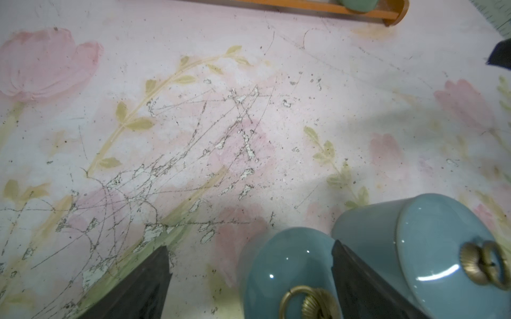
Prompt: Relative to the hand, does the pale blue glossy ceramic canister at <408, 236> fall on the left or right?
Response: Right

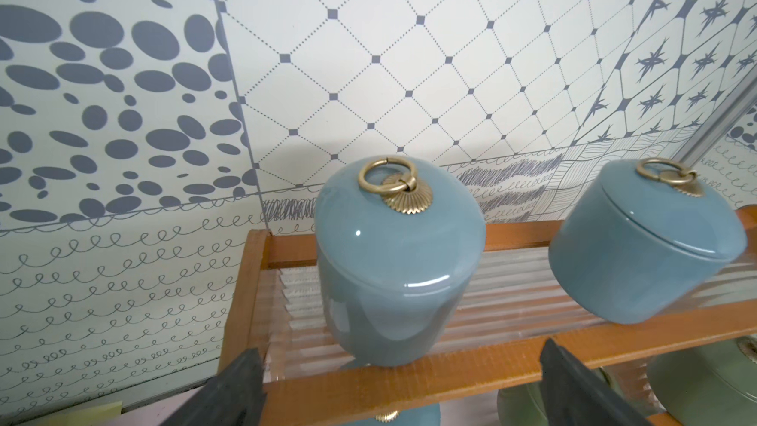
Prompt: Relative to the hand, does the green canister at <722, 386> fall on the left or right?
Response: Right

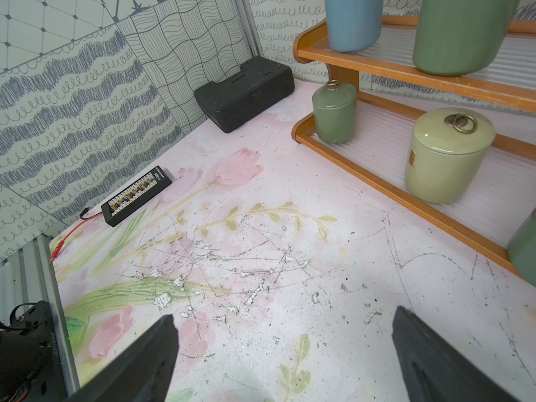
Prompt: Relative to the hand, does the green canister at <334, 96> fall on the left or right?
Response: Right

